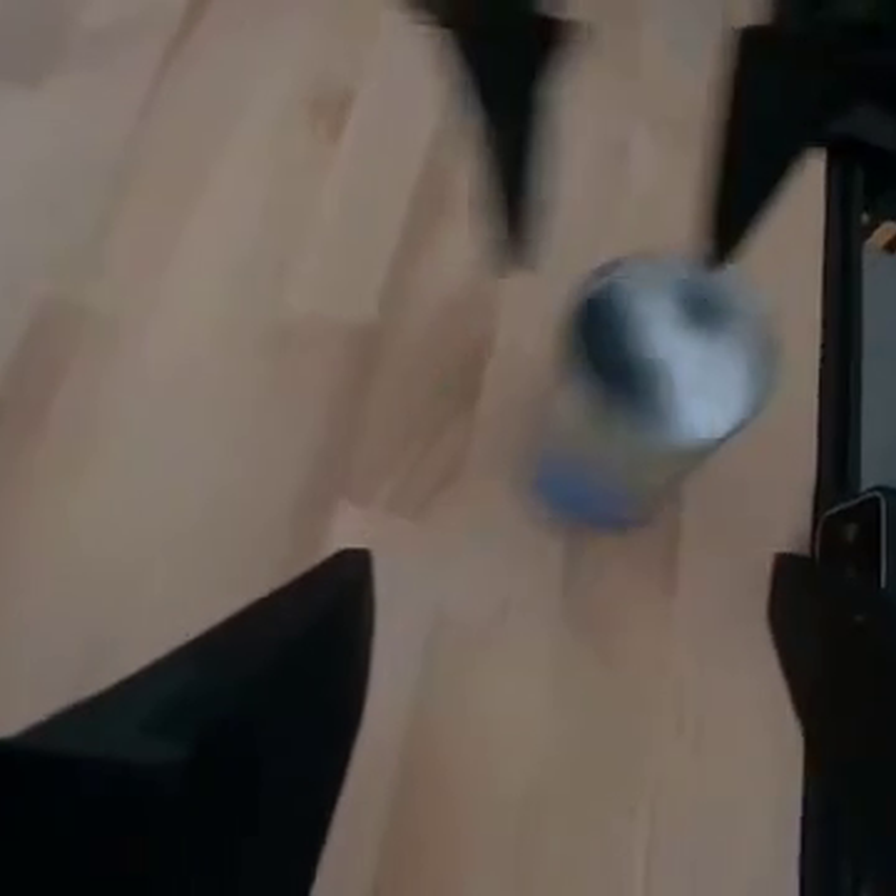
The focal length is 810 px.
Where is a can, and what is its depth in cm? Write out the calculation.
Location: (665, 362)
Endpoints: (560, 374), (751, 419)
Apparent size = √((751 − 560)² + (419 − 374)²) = 196 px
True size ≈ 6.1 cm
Depth = focal length × true size / apparent size = 810 × 6.1 / 196 = 25.2 cm
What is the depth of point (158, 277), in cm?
34.4
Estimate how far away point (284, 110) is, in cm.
38.6
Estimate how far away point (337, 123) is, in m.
0.388
